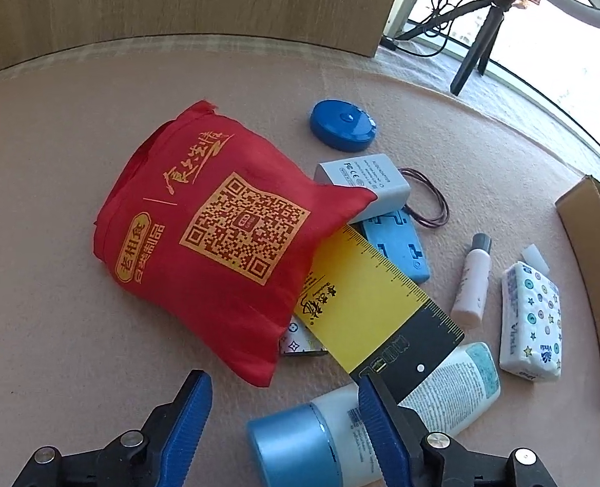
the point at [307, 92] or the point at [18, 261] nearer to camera The point at [18, 261] is nearer the lens.
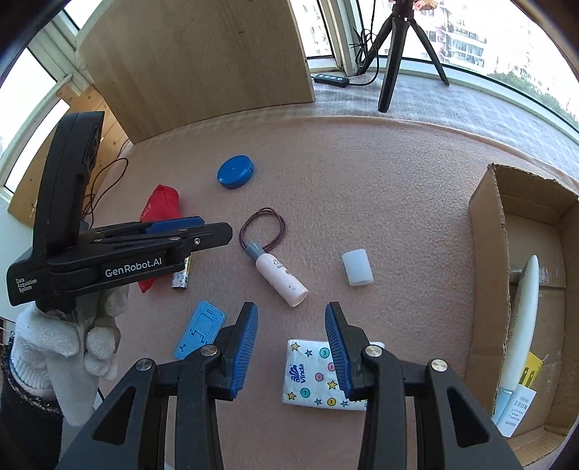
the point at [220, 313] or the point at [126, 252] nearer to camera The point at [126, 252] is nearer the lens.
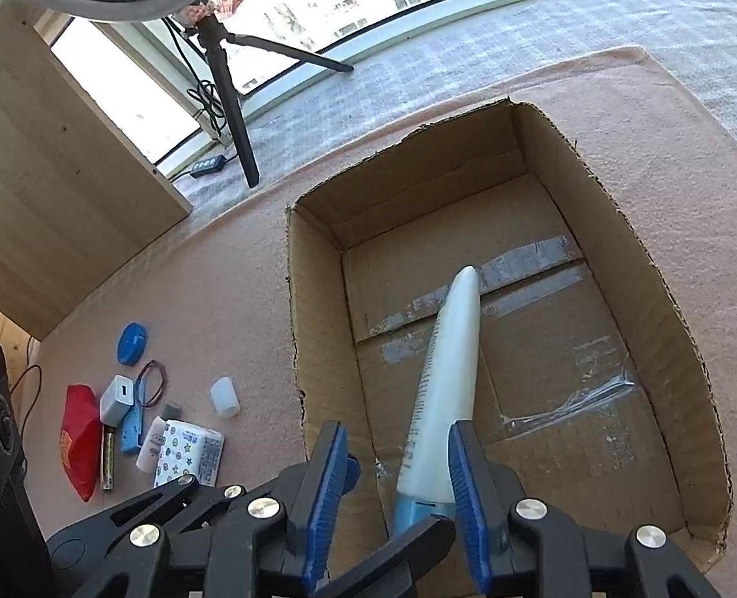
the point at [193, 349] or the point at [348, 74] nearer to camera The point at [193, 349] is nearer the lens.
